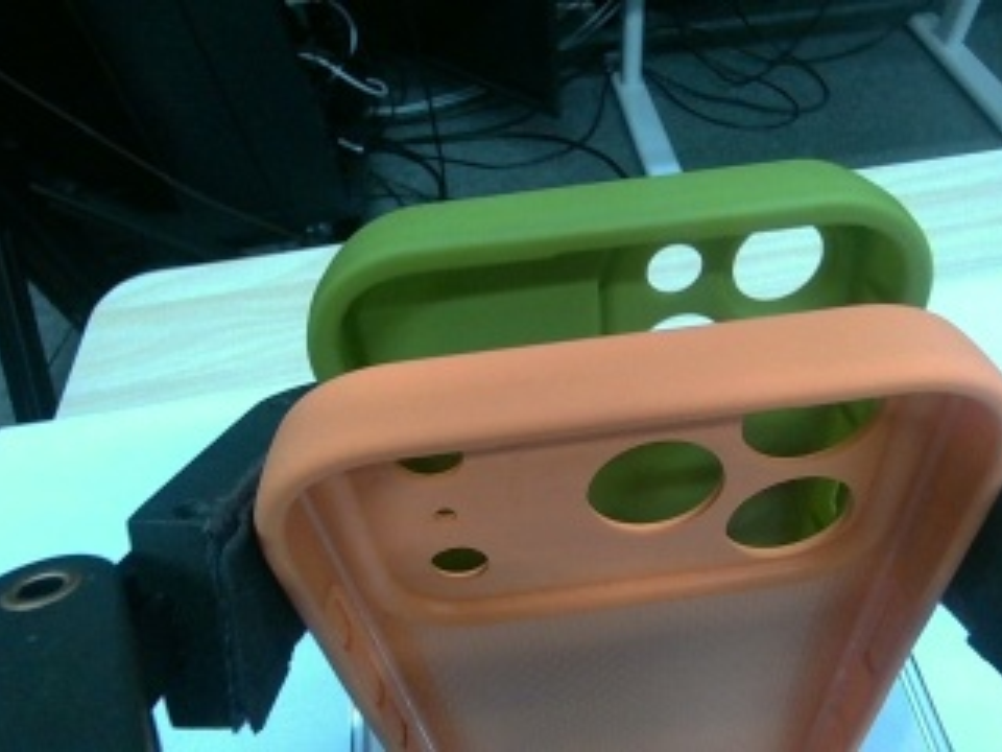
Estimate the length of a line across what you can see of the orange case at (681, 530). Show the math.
Physical size ≈ 7.5 cm
Edges: (261, 539), (978, 525)
Size in the image = √((978 − 261)² + (539 − 525)²) = 717 px
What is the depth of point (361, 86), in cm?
135.5
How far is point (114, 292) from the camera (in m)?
0.324
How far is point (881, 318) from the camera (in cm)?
6.5
